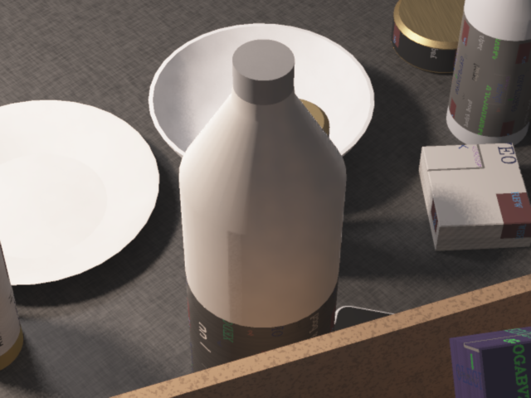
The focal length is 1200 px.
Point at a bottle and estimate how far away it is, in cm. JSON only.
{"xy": [260, 216], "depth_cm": 60.1}
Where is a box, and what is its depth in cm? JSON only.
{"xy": [475, 196], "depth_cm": 89.9}
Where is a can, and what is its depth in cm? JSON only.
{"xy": [427, 33], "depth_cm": 101.6}
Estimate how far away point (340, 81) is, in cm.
98.1
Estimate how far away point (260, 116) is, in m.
0.582
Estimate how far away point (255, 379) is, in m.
0.569
